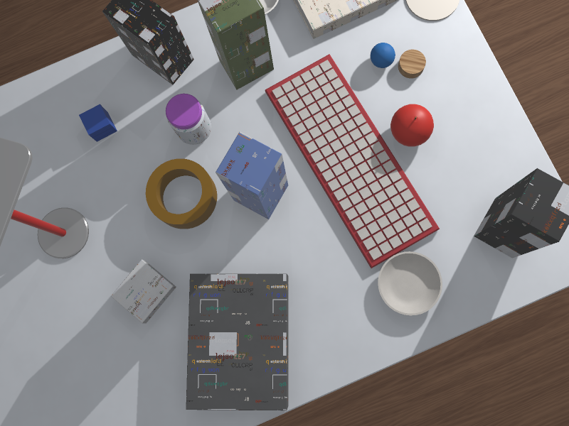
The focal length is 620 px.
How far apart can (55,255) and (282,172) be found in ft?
1.382

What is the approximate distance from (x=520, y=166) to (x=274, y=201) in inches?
16.49

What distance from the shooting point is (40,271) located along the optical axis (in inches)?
41.53

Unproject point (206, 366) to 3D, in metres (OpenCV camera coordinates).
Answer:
(-0.120, 0.236, 0.956)

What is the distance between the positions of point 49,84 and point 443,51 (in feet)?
2.306

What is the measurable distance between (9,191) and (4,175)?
2.1 cm

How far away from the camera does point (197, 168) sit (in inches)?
40.30

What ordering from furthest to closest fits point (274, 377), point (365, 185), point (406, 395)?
point (406, 395)
point (365, 185)
point (274, 377)

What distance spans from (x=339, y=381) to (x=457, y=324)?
21.2cm

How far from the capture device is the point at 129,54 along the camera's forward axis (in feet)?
3.669

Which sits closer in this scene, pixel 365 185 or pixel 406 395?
pixel 365 185

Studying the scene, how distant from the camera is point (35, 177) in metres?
1.086

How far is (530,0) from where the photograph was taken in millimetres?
2063

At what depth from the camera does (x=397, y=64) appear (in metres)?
1.089

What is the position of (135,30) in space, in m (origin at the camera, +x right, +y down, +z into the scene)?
(-0.228, -0.279, 0.952)

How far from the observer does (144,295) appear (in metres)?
1.012

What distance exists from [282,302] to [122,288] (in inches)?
10.50

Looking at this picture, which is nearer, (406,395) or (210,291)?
(210,291)

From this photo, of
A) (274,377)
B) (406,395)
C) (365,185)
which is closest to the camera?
(274,377)

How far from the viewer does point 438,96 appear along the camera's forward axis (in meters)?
1.075

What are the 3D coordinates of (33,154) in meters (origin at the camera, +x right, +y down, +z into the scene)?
(-0.442, -0.103, 1.093)

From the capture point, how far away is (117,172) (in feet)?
3.542

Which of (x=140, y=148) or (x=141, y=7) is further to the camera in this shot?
(x=140, y=148)
